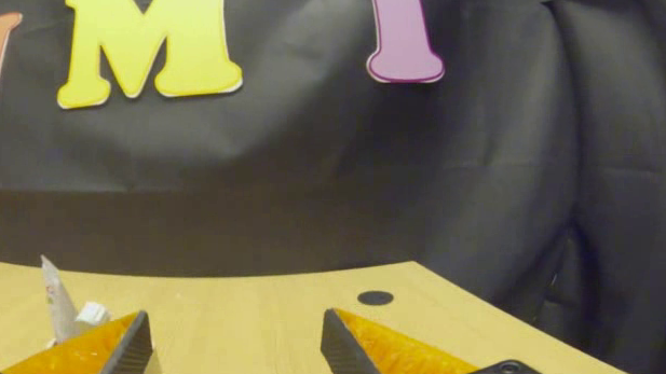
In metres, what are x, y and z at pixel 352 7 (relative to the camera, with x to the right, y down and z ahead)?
(0.055, -0.358, 0.541)

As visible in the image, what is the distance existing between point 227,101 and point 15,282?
53.4 centimetres

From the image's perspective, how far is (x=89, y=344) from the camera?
3.64 inches

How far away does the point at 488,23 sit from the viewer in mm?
585

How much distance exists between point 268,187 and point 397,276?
0.290m

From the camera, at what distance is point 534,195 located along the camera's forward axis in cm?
64.6

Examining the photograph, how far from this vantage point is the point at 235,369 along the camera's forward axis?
305 millimetres

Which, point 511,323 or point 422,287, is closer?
point 511,323

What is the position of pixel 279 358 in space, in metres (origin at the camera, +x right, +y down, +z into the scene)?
(-0.046, 0.214, 0.334)

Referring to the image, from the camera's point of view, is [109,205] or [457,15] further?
[457,15]

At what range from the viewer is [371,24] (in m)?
0.546

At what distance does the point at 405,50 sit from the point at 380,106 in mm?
124

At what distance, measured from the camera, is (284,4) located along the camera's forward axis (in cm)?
53.8

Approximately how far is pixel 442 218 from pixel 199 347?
1.627ft

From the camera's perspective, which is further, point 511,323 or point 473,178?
point 473,178

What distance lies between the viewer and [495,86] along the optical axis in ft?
1.997

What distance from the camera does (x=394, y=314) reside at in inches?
17.62
